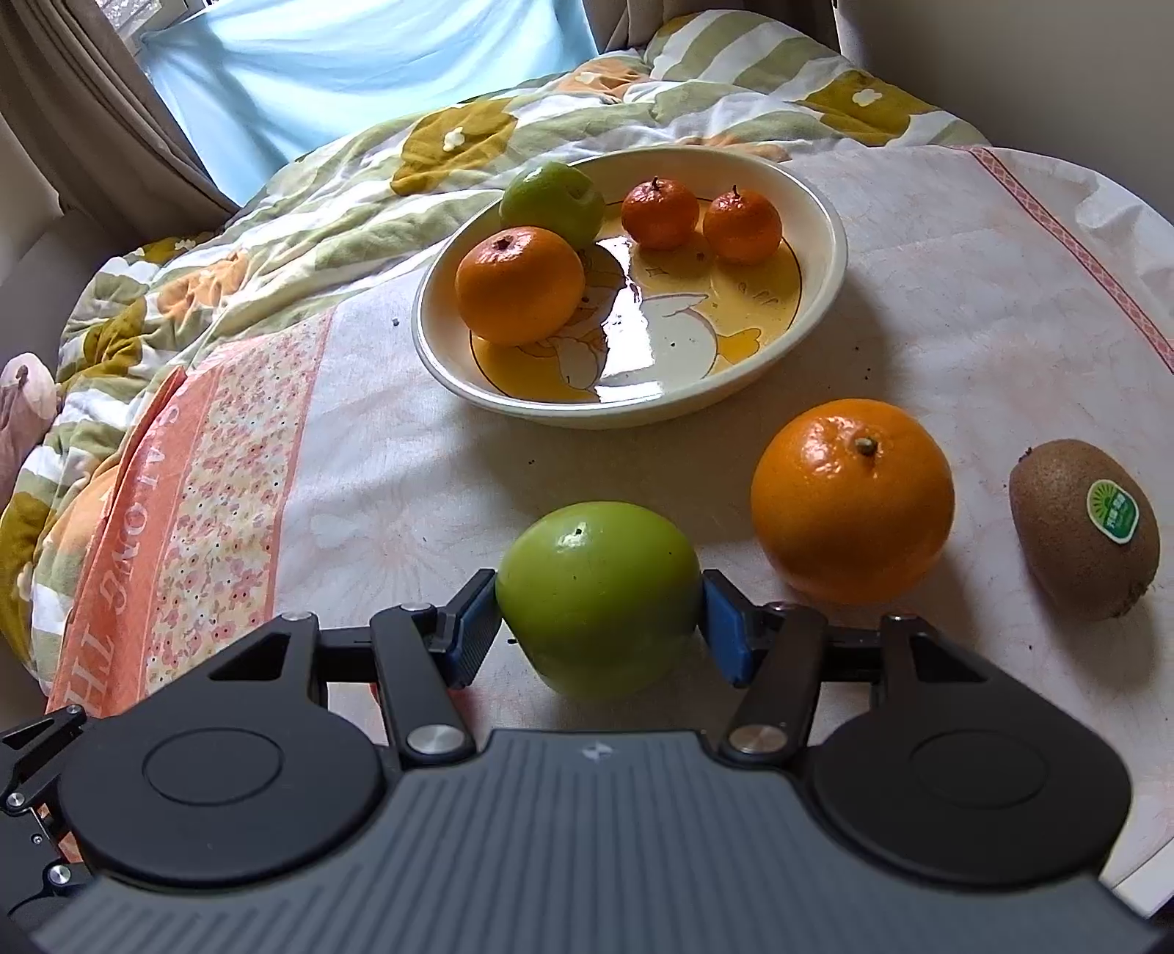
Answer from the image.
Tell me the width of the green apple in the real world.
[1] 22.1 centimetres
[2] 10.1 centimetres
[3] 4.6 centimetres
[3]
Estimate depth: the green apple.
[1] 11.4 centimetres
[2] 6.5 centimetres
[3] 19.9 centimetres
[1]
